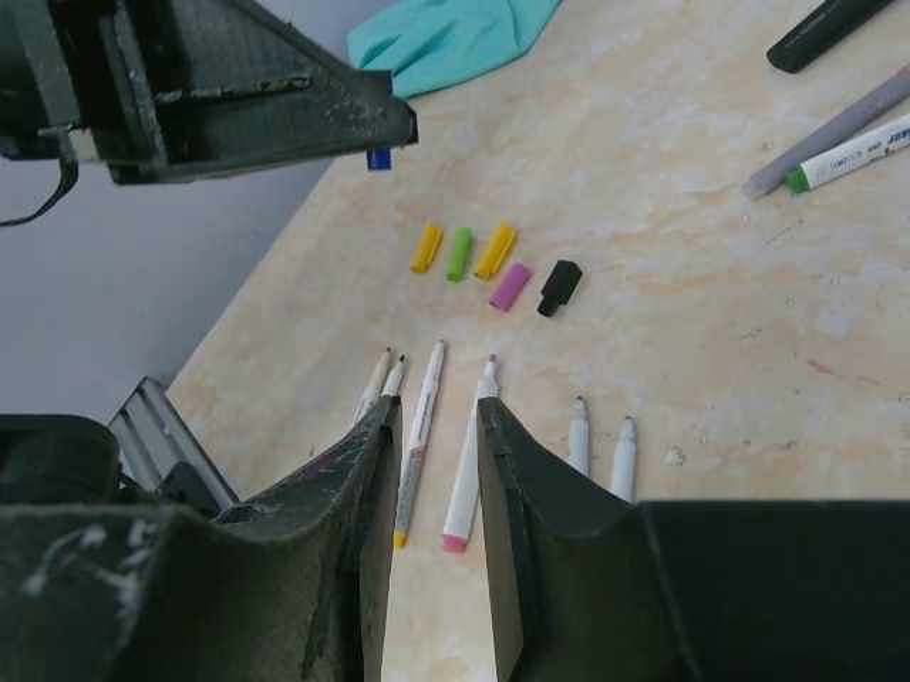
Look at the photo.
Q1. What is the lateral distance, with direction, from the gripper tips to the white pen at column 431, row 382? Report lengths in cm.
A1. Left 1.0cm.

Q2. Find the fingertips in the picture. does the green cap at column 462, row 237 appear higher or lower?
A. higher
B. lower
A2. A. higher

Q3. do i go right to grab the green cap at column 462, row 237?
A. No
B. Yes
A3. B. Yes

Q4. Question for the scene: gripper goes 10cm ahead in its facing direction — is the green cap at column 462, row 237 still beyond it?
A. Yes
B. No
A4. A. Yes

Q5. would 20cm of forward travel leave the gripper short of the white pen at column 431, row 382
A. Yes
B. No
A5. B. No

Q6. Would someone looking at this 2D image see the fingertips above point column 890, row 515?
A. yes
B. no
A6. A. yes

